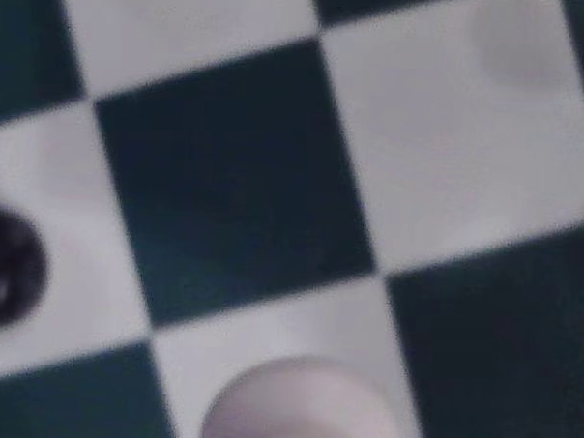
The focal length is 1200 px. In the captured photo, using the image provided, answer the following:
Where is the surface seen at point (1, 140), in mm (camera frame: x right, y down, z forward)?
(-47, -13, 190)

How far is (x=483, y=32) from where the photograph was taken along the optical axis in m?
0.182

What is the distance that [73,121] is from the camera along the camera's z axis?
0.189 m

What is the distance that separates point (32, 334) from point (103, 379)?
0.046ft

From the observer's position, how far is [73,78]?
189mm

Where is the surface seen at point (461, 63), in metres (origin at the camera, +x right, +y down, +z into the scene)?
(0.026, -0.024, 0.182)

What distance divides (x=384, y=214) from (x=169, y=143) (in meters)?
0.035

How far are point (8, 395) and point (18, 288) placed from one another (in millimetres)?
21

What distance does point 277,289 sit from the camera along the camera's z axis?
0.616 ft

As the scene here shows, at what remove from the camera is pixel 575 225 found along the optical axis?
182 mm

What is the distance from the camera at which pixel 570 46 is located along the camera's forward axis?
0.180 metres

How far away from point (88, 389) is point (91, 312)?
13mm

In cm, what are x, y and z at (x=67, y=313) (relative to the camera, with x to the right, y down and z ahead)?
(-3.6, 1.5, 19.2)

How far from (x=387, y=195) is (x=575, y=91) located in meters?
0.034

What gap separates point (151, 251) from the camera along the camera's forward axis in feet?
0.621

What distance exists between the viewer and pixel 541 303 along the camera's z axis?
0.184m

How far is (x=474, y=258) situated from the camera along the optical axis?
184 mm
